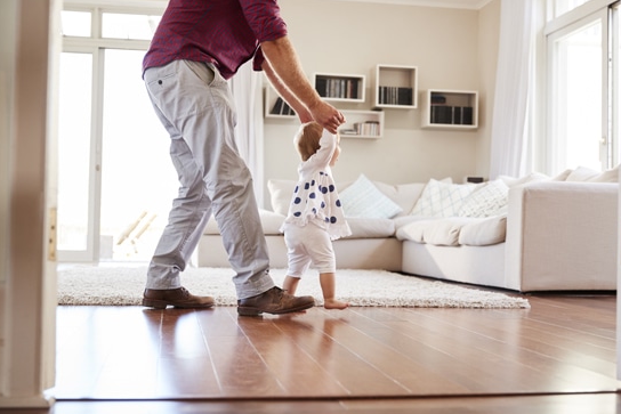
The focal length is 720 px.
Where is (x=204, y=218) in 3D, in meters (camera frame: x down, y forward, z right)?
(0.04, 2.76, -0.41)

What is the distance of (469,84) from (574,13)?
65.2 inches

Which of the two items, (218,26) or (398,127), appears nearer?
(218,26)

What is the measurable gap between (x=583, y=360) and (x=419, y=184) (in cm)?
526

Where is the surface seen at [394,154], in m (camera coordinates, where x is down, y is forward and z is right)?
(-0.55, 7.56, 0.88)

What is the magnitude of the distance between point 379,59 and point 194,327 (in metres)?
5.82

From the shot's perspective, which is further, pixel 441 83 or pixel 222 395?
pixel 441 83

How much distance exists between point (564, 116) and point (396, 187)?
1.67 metres

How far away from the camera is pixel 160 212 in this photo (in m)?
8.62

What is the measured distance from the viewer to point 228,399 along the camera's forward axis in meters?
1.27

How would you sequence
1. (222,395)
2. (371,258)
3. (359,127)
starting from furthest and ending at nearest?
(359,127), (371,258), (222,395)

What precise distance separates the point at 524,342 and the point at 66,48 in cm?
652

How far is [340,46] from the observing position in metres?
7.50

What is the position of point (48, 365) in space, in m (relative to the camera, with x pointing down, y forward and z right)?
(0.27, 1.23, -0.45)

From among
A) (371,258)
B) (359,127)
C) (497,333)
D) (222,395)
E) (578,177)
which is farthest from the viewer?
(359,127)

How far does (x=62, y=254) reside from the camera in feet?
23.9

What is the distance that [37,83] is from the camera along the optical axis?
1.23 meters

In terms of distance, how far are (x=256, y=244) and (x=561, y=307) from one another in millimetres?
1586

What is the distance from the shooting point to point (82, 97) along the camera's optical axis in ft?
24.5

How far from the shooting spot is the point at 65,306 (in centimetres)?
282

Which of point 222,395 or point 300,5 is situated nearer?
point 222,395

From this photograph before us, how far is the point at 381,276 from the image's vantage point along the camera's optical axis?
16.0 feet

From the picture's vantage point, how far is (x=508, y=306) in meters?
3.10
